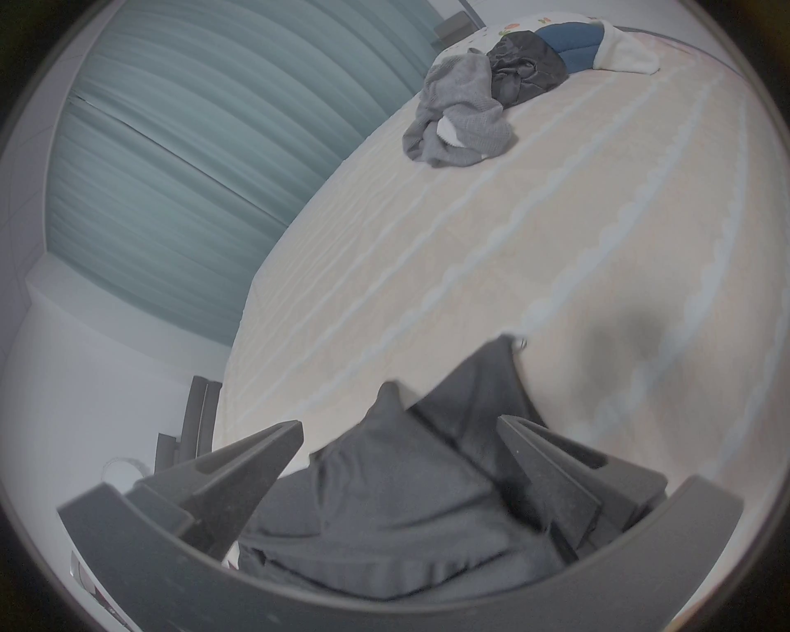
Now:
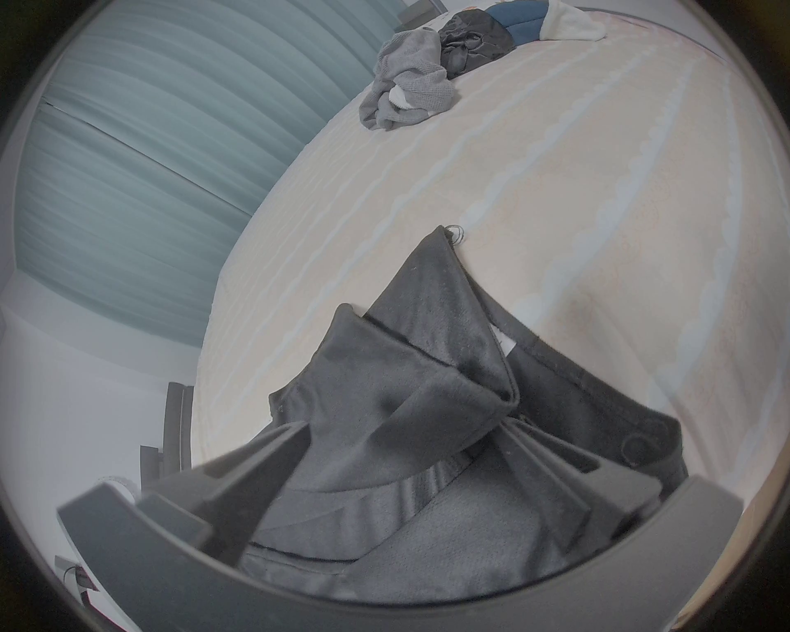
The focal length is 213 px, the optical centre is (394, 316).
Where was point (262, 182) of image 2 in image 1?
[296, 191]
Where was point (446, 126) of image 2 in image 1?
[504, 177]
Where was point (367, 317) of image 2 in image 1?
[415, 412]
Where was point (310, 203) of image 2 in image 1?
[349, 236]
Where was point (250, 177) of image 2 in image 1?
[286, 187]
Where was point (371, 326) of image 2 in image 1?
[420, 424]
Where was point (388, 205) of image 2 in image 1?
[440, 273]
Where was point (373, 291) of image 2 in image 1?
[422, 376]
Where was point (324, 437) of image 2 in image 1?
[362, 501]
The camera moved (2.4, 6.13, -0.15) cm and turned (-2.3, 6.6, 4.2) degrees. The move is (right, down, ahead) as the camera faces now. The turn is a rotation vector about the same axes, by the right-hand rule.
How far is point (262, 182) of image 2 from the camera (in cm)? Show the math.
In image 1: (296, 191)
Lens distortion: too large to triangulate
Depth by eye ≈ 110.2 cm
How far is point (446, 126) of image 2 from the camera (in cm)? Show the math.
In image 1: (504, 177)
Lens distortion: too large to triangulate
Depth by eye ≈ 19.9 cm
